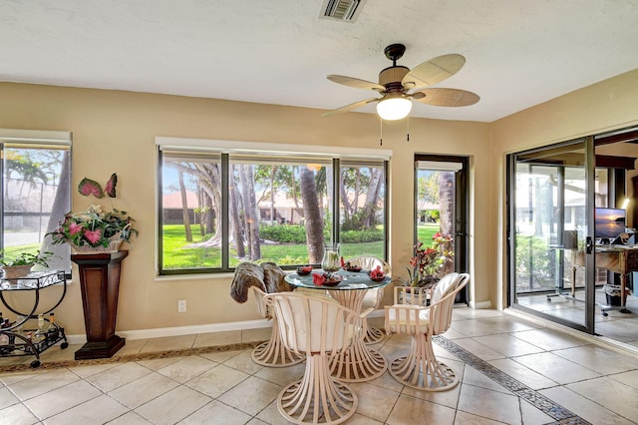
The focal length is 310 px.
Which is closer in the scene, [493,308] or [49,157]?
[49,157]

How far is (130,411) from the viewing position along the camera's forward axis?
83.9 inches

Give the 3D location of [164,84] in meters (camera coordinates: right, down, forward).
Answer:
(-1.55, -1.29, 3.16)

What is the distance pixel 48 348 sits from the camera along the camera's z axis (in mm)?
2984

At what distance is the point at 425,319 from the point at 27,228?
13.0ft

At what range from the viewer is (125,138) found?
10.9 feet

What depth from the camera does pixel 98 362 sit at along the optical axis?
2.82 m

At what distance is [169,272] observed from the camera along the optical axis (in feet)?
11.6

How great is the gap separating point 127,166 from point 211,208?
3.16 ft

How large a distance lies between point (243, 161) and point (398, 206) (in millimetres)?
2042

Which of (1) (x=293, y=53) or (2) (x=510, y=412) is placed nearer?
(2) (x=510, y=412)

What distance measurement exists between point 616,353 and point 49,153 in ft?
19.6

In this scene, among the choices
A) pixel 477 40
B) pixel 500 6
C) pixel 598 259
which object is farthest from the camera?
pixel 598 259

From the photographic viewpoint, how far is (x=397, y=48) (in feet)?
7.88

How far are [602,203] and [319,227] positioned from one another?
4.05m

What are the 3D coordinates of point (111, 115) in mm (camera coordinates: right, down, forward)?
(-2183, -1021, 3295)

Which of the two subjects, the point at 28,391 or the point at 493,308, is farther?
the point at 493,308

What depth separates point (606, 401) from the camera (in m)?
2.23

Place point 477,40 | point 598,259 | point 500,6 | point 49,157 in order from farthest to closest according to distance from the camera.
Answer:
1. point 598,259
2. point 49,157
3. point 477,40
4. point 500,6

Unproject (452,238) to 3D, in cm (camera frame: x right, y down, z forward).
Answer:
(192, 38, 453)

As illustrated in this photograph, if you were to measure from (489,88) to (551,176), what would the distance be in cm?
151

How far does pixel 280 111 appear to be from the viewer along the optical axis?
374cm

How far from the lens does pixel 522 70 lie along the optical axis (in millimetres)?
2832
